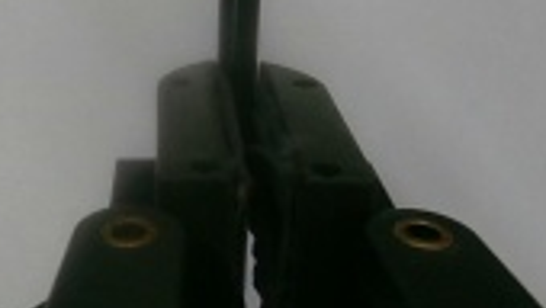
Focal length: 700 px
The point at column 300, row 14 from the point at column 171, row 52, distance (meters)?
approximately 0.047 meters

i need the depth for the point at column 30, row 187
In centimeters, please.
approximately 20.3 centimeters

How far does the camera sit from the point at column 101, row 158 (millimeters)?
approximately 210 millimeters

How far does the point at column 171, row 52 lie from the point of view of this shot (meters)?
approximately 0.227 meters

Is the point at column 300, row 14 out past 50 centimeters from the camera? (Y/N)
N

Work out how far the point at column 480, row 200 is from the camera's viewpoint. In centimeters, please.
approximately 23.0 centimeters

